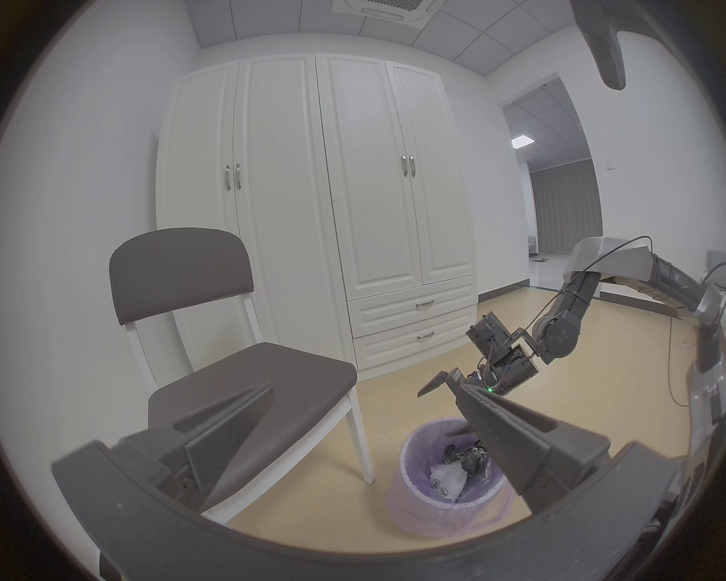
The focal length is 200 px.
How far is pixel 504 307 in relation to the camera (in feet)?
5.268

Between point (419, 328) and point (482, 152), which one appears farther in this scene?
point (482, 152)

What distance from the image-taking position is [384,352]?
0.975 metres

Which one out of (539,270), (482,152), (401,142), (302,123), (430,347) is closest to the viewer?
(302,123)

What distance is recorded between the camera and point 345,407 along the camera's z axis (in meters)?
0.357

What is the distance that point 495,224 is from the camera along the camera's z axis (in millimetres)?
1786

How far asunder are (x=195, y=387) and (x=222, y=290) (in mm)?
259

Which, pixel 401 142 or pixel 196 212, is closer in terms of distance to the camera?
pixel 196 212

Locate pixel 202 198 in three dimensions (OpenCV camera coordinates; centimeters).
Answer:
(-66.3, -38.3, 62.1)

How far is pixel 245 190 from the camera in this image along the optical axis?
0.673 m

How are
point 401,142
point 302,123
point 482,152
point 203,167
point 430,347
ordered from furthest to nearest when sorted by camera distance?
1. point 482,152
2. point 430,347
3. point 401,142
4. point 302,123
5. point 203,167

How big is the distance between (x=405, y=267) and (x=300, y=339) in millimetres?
593

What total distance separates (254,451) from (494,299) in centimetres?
228.5

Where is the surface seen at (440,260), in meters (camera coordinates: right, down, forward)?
(0.408, -0.163, 0.985)

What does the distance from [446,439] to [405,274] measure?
71.1 cm

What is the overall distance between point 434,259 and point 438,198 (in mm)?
327

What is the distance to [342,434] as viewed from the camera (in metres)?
0.653

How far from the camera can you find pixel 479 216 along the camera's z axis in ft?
5.577

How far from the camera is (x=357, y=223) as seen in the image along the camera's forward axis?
833mm

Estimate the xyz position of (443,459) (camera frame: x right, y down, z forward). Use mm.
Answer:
(198, 412, 366)

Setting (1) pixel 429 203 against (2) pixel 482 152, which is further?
(2) pixel 482 152

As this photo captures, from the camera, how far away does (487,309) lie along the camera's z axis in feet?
5.455

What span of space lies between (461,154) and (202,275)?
4.428 ft
